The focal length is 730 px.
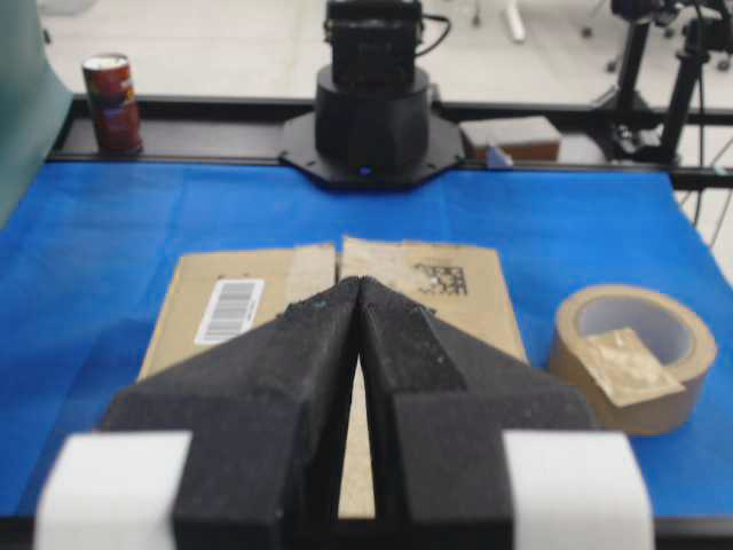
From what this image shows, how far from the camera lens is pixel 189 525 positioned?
2.32 inches

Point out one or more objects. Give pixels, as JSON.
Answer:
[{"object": "red can", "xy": [111, 100]}, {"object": "tape", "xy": [623, 363]}, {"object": "box", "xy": [189, 304]}]

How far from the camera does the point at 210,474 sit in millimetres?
62

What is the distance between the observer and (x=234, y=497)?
60 millimetres

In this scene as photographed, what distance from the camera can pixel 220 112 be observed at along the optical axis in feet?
2.605

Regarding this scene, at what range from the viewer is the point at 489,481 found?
0.062 meters

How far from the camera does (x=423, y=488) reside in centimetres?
6.2

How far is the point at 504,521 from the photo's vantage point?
0.060 m
